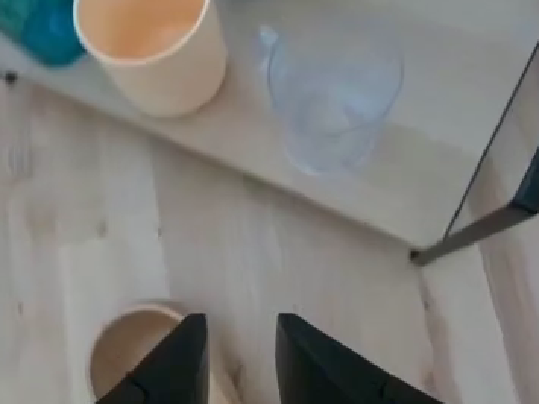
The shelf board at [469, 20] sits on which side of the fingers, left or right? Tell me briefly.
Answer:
Hmm, right.
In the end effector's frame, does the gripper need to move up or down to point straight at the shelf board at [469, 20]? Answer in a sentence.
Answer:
You'd move up.
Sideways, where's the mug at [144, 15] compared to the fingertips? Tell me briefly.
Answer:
Best guess: 5 cm left.
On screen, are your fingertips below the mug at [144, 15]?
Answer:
Yes.
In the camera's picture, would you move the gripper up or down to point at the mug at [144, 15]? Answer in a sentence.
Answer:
Camera frame says up.
